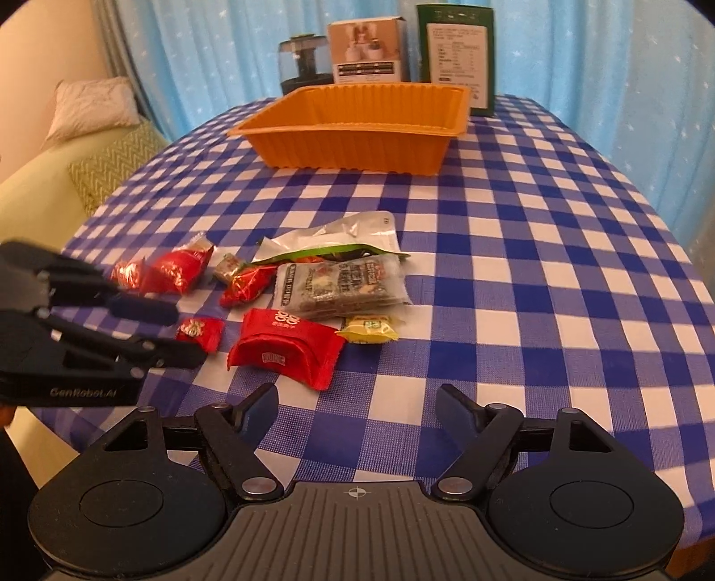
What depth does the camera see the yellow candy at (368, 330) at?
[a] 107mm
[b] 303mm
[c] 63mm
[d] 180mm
[d] 180mm
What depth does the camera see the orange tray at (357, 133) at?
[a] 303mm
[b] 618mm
[a] 303mm
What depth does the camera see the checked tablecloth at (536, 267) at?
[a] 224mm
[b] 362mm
[a] 224mm
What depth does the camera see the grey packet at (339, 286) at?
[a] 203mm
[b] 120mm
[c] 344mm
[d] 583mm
[a] 203mm
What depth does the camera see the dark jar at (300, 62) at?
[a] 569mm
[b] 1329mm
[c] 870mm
[a] 569mm
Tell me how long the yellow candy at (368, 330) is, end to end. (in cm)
3.0cm
